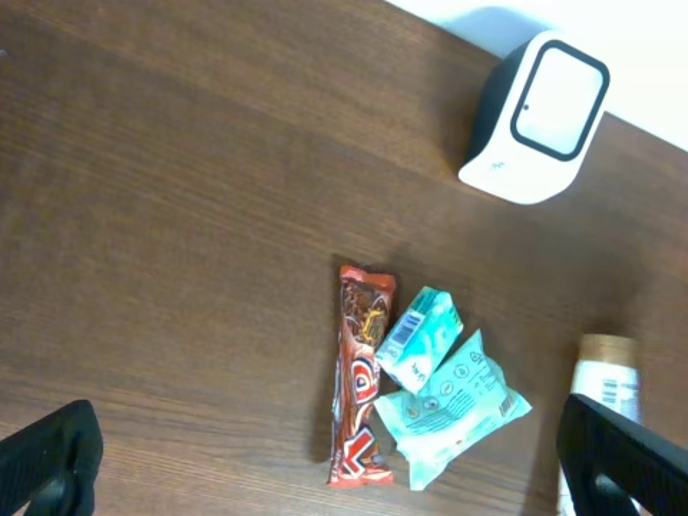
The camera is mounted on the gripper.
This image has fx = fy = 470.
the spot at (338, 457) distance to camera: 353 millimeters.
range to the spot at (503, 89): 400 millimeters.
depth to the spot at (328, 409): 384 millimeters.
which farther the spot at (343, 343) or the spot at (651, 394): The spot at (651, 394).
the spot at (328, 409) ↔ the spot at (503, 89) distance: 308 millimeters.
